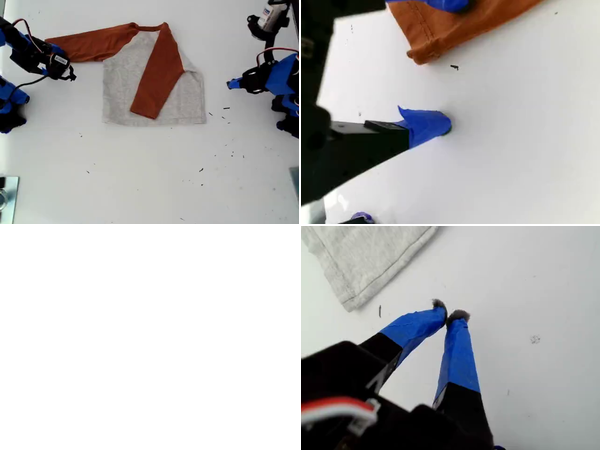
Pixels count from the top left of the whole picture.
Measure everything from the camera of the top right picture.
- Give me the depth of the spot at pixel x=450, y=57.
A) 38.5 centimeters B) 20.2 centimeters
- B
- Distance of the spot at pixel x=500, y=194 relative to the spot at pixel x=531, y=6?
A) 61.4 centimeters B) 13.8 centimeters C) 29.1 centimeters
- B
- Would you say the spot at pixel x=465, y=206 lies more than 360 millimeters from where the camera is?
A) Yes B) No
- B
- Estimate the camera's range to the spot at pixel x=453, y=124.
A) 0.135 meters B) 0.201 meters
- B
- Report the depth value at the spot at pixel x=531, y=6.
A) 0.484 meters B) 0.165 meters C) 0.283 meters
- B
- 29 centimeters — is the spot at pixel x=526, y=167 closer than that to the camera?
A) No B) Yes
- B
